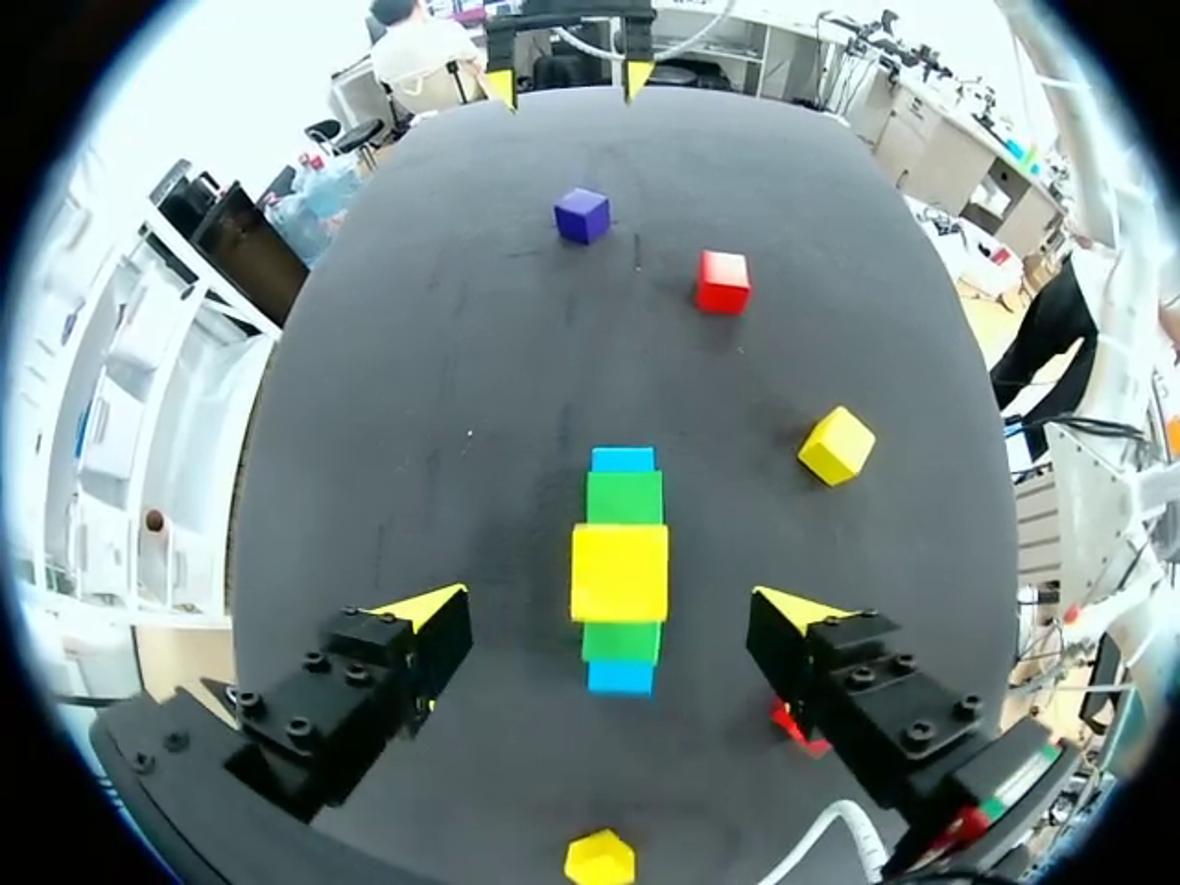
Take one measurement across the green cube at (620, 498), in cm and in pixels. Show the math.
Real span ~ 3.0 cm
Edges: (587, 498), (662, 498)
Apparent span = 662 - 587 = 75 px
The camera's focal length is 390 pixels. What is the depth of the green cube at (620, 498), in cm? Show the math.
Distance from the camera = focal length * real span / apparent span = 390 * 3.0 / 75 = 15.6 cm
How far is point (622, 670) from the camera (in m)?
0.16
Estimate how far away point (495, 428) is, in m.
0.23
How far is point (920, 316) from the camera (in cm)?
24.7
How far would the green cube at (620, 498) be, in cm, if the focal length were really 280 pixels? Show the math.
Distance from the camera = focal length * real span / apparent span = 280 * 3.0 / 75 = 11.2 cm
